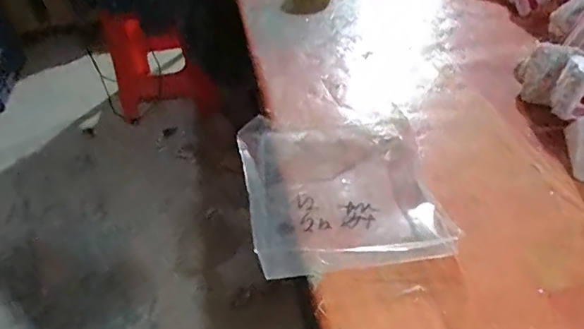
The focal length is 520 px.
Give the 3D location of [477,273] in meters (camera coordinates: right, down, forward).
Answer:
(0.150, 0.088, 0.417)

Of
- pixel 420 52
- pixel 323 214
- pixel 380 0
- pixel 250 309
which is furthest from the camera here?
pixel 250 309

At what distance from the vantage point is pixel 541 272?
1.351 feet

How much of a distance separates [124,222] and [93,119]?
0.58 meters

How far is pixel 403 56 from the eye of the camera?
2.417ft

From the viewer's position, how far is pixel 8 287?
1.64 meters

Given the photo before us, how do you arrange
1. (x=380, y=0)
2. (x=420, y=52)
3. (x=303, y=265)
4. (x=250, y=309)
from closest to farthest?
(x=303, y=265), (x=420, y=52), (x=380, y=0), (x=250, y=309)

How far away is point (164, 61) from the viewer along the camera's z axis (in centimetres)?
191.8

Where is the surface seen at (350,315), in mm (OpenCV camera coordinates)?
(45, 117, 399)

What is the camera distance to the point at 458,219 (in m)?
0.46

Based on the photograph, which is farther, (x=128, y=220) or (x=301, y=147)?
(x=128, y=220)

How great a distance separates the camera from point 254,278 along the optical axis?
52.09 inches

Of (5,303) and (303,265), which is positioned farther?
(5,303)

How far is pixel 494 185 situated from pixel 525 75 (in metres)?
0.17

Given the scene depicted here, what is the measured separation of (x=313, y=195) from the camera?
0.51 m

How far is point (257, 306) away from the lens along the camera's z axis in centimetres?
127.3

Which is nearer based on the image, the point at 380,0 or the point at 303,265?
the point at 303,265

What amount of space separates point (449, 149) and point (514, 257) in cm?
15.6

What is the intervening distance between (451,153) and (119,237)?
4.512 feet

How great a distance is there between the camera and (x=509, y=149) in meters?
0.55

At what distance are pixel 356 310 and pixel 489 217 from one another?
6.22 inches

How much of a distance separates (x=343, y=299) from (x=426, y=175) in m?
0.17

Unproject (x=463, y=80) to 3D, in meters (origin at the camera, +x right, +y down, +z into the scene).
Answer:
(0.216, -0.106, 0.651)
